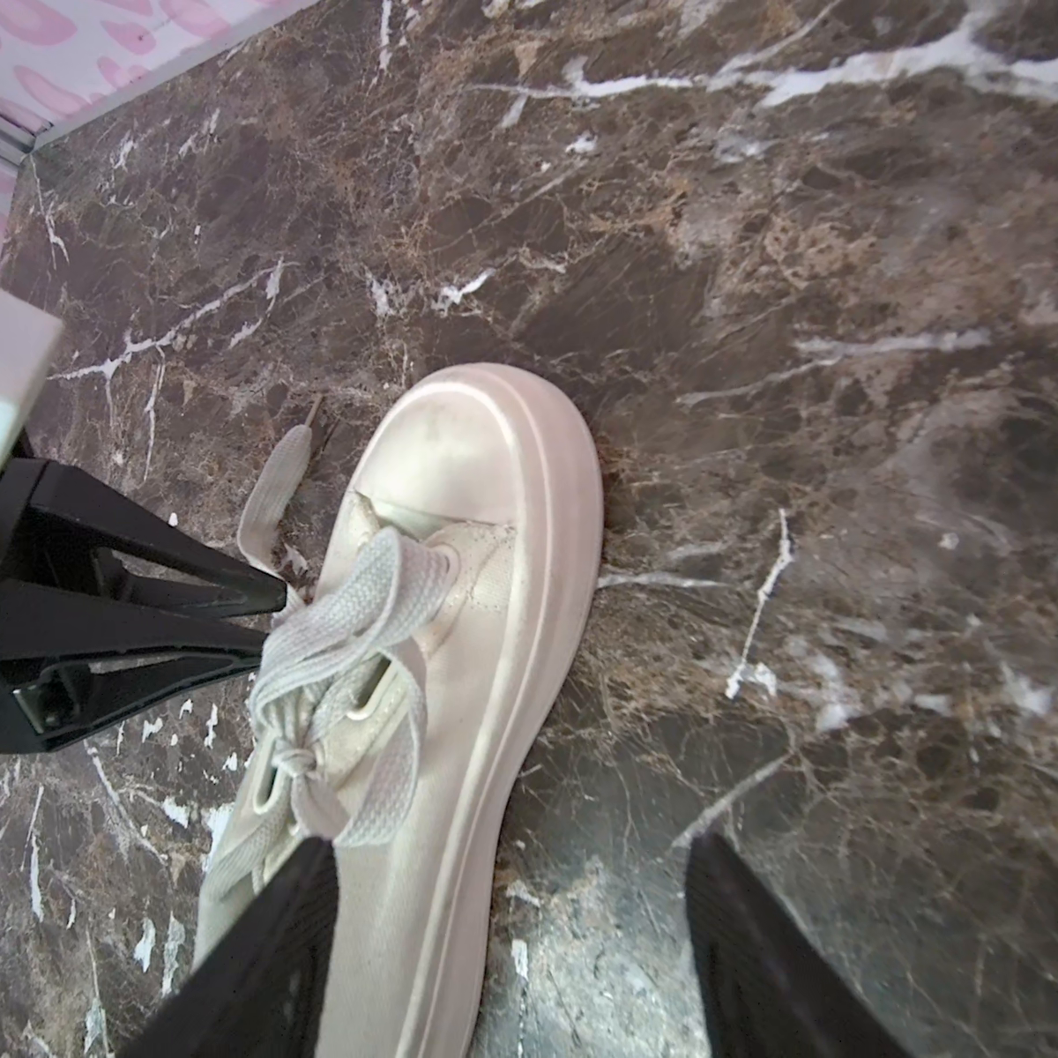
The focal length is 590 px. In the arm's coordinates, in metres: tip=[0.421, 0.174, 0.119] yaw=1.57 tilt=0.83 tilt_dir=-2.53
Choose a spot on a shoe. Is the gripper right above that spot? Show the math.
Shoe: pixel (408, 677)
Going straight down, the gripper lands at: (685, 758)
Error right in the picture ≈ -0.056 m
Error up in the picture ≈ 0.025 m
Picture right, in the arm's axes = (cos(yaw), sin(yaw)) = (cos(1.57), sin(1.57)) = (0.001, 1.000)
Picture up, in the arm's axes = (-sin(yaw), cos(yaw)) = (-1.000, 0.001)
Move = error right × picture right + error up × picture up = -0.056 × (0.001, 1.000) + 0.025 × (-1.000, 0.001) = (-0.025, -0.056) m
Goal = tip + move = (0.421, 0.174) + (-0.025, -0.056) = (0.396, 0.118) m
Distance to move = √((-0.025)² + (-0.056)²) = 0.061 m
Lined up (within 0.02 m)? 0.061 ≥ 0.02, so no
